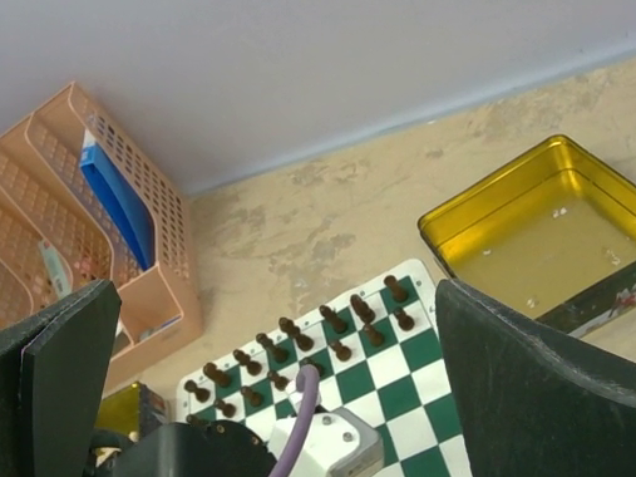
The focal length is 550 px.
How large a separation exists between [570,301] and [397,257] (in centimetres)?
21.9

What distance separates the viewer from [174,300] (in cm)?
68.7

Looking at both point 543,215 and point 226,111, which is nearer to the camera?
point 543,215

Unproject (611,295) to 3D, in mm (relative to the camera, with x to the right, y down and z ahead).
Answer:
(231, 45, 445)

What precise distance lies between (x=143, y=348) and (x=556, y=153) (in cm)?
53.3

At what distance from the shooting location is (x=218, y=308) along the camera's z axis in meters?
0.720

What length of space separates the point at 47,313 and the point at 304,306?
0.542 m

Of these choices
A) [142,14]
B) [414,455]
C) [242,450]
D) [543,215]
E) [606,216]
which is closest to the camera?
[242,450]

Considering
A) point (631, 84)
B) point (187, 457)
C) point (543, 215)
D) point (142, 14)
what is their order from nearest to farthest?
point (187, 457)
point (543, 215)
point (631, 84)
point (142, 14)

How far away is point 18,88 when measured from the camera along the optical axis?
2.791ft

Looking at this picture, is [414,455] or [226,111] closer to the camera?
[414,455]

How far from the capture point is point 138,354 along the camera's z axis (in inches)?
27.53

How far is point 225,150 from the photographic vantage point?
2.914 ft

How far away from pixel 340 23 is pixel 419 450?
513mm

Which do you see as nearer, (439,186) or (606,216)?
(606,216)

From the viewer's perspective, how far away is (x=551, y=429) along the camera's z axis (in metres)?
0.089

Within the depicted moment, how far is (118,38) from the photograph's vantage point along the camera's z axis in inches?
29.87

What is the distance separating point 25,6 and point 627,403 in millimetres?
881

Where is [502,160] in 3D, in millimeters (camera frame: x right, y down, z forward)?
(211, -90, 641)

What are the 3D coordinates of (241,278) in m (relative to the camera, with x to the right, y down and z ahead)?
(-0.106, 0.054, 0.740)

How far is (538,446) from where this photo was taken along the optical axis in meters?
0.094

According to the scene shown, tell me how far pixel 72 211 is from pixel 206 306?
32.6cm

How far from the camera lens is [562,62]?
2.279 ft
